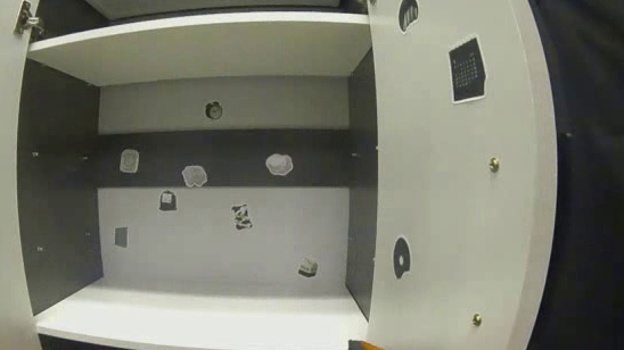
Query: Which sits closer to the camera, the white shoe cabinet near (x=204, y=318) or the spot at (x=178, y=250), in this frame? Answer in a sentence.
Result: The white shoe cabinet near (x=204, y=318) and the spot at (x=178, y=250) differ in depth, and the closer of them is the white shoe cabinet near (x=204, y=318).
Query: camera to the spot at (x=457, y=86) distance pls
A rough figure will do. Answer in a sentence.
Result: The camera sees the spot at (x=457, y=86) at a depth of 0.22 m.
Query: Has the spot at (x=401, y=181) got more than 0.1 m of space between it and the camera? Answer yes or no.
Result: Yes
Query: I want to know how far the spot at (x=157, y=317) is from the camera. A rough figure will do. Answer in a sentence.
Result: The distance between the lens and the spot at (x=157, y=317) is 0.47 m.
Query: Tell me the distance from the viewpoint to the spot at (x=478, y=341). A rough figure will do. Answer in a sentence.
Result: In camera coordinates, the spot at (x=478, y=341) has a depth of 0.17 m.
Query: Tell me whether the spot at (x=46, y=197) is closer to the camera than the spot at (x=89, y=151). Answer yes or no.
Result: Yes
